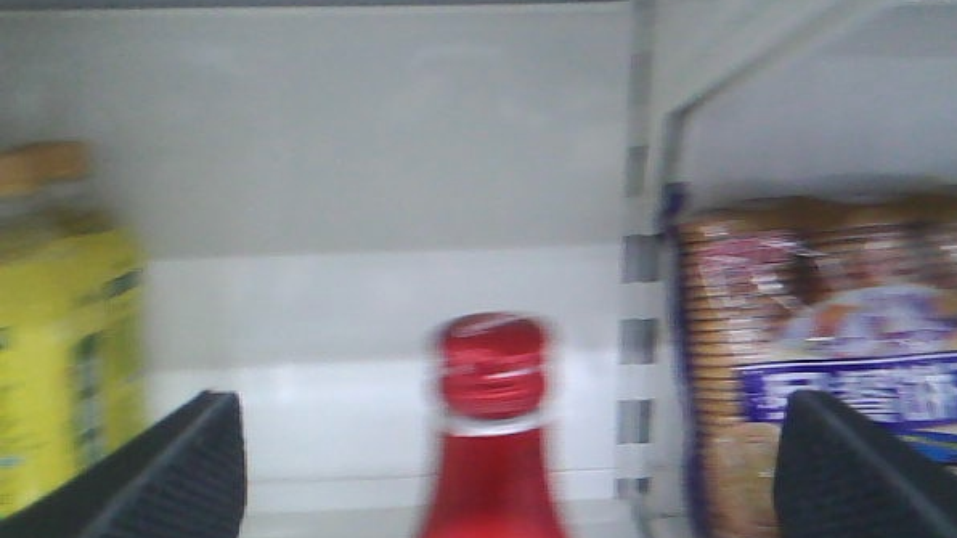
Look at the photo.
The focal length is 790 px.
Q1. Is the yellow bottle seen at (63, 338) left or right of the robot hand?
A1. Left.

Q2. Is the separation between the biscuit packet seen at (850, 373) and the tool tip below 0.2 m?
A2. No

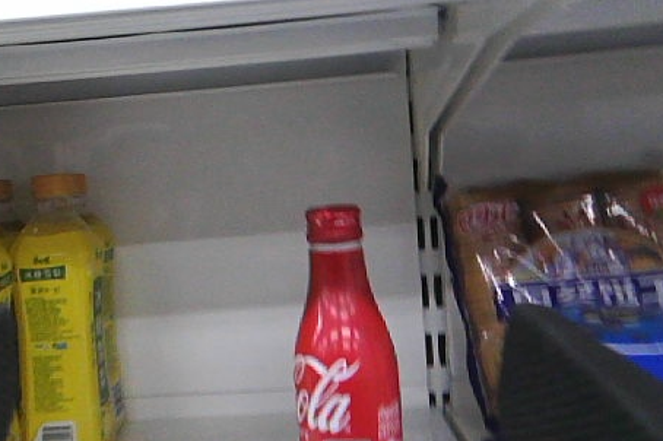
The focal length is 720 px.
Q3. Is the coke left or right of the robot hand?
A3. Right.

